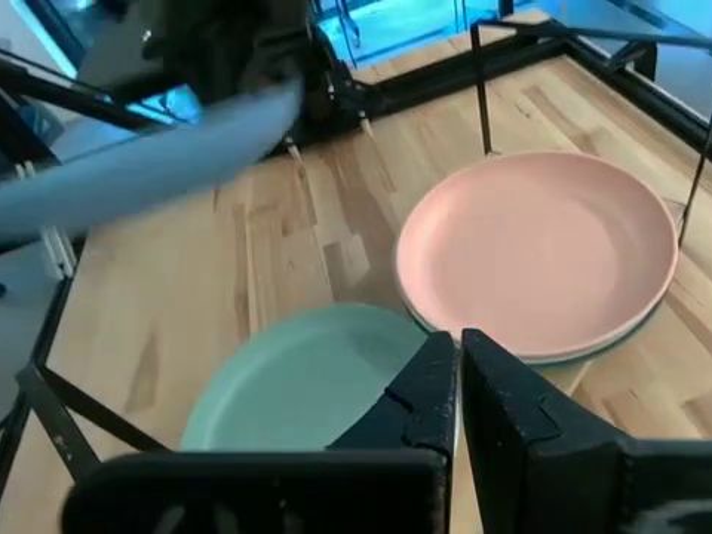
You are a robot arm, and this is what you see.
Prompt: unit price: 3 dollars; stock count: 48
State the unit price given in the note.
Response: The unit price is 3 dollars.

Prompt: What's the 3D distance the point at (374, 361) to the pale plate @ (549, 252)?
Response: approx 14.9 centimetres

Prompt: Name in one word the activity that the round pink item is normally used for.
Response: Eating

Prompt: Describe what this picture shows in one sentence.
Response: A robot gripper is over a wooden tabletop with pink and green plates on it, while a blurry pale blue object appears at the upper left.

